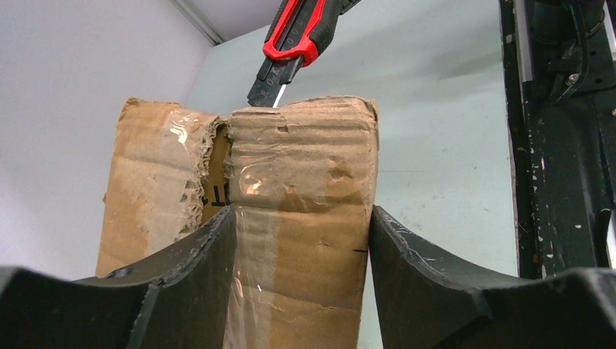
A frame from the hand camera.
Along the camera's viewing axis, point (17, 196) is 53.7 cm out.
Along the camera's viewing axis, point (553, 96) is 35.5 cm out.
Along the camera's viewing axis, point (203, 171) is 13.9 cm out.
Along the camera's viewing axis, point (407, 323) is 9.1 cm out.
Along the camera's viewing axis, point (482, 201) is 35.3 cm out.
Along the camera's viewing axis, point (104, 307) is 5.0 cm out.
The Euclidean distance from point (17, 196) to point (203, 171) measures 61.0 cm.
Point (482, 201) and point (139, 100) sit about 35.1 cm from each other.
